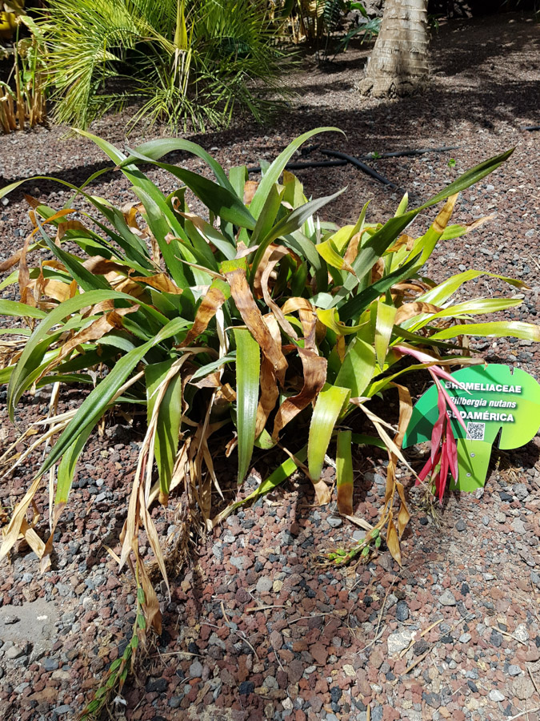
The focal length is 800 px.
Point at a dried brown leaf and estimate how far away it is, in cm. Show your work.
Pixel: (256, 321)
Endpoints: (230, 271), (284, 381)
Span in pixels = sqrt((284 - 230)^2 + (381 - 271)^2) = 123 px
True span: about 20.3 cm
Distance from the camera = focal length * true span / span in pixels = 800 * 20.3 / 123 = 132.0 cm
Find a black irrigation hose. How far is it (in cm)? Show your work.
Pixel: (360, 164)
Endpoints: (247, 169), (538, 128)
Span in pixels = sqrt((538 - 247)^2 + (169 - 128)^2) = 294 px
True span: about 94.5 cm
Distance from the camera = focal length * true span / span in pixels = 800 * 94.5 / 294 = 257.1 cm
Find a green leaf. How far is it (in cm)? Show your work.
Pixel: (407, 217)
Endpoints: (334, 302), (513, 148)
Span in pixels = sqrt((513 - 334)^2 + (302 - 148)^2) = 236 px
True span: about 41.4 cm
Distance from the camera = focal length * true span / span in pixels = 800 * 41.4 / 236 = 140.3 cm
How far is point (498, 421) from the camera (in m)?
1.434
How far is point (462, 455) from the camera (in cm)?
143.6
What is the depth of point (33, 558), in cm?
140.5
